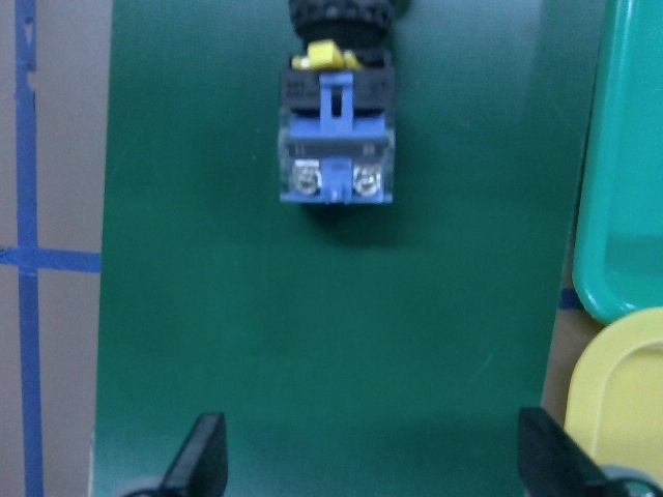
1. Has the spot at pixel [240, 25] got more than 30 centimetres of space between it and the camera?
nope
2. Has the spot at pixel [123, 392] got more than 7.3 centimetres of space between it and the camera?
yep
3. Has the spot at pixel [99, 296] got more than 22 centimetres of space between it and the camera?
nope
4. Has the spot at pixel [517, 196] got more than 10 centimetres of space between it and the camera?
yep
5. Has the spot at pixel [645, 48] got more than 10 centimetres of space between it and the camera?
yep
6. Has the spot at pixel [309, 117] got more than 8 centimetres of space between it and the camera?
yep
